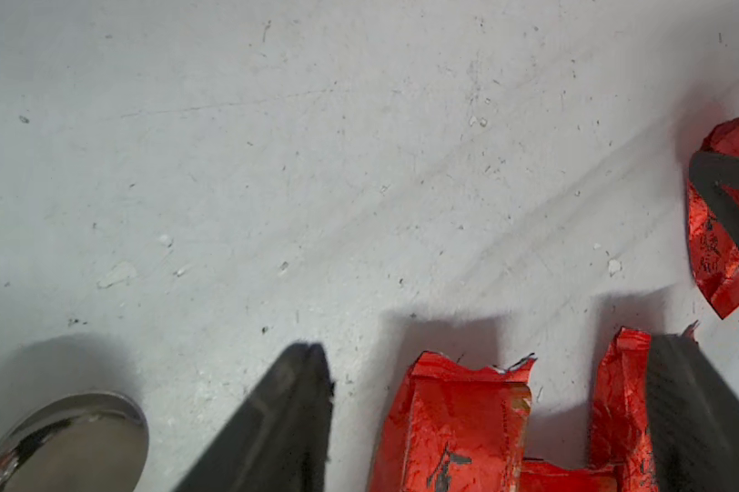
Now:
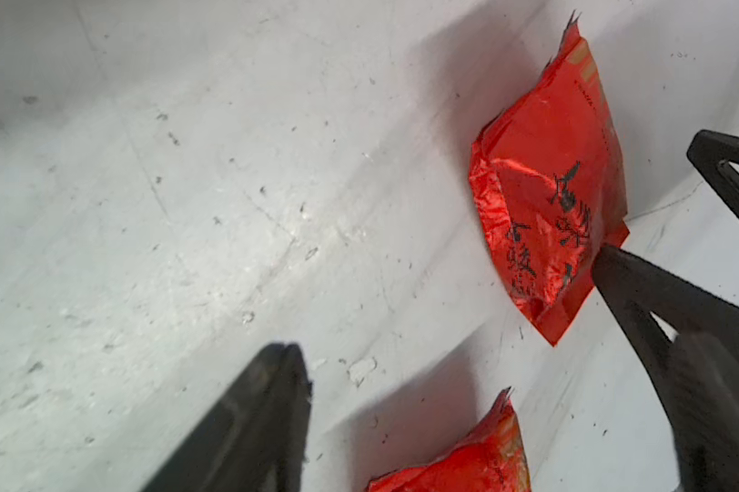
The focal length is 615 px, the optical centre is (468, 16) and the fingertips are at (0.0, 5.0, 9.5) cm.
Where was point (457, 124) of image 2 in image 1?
[677, 141]
